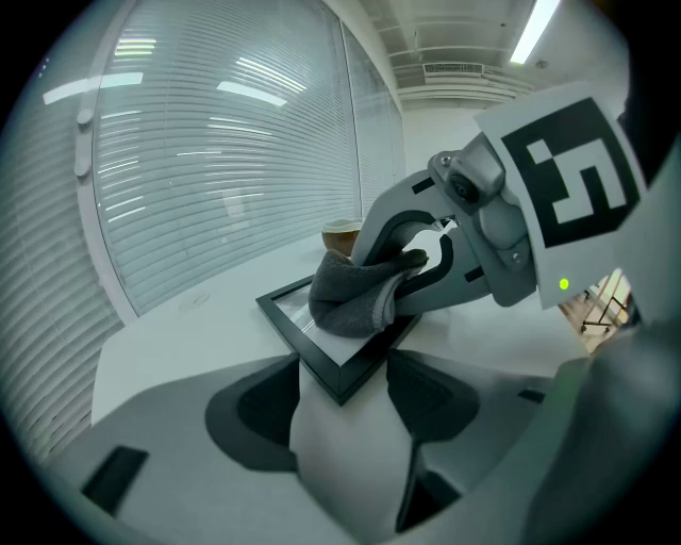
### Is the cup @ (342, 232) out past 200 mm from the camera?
yes

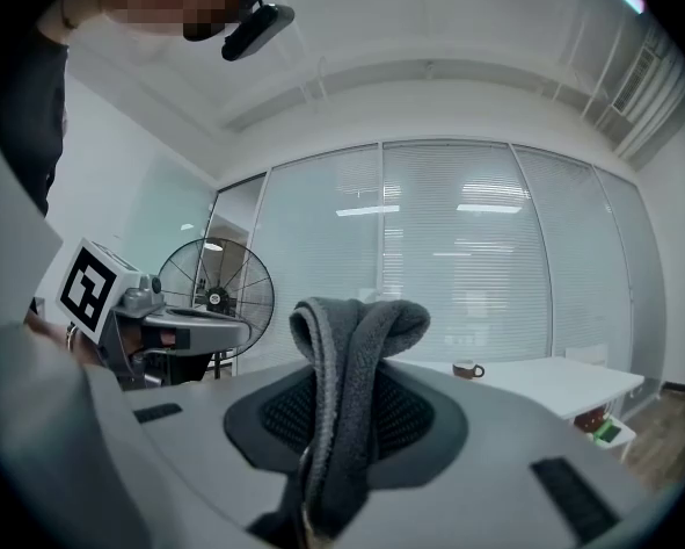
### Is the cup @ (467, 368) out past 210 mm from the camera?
yes

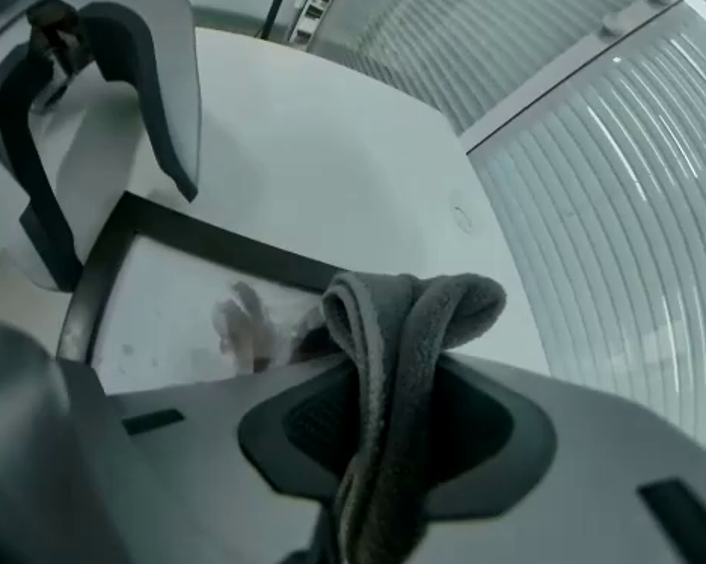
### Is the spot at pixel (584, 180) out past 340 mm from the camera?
no

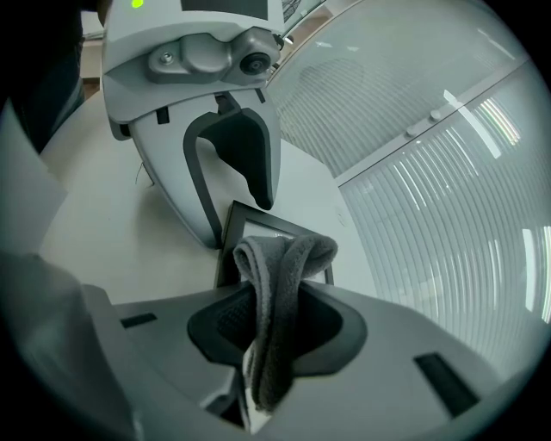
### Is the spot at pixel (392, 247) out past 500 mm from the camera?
no

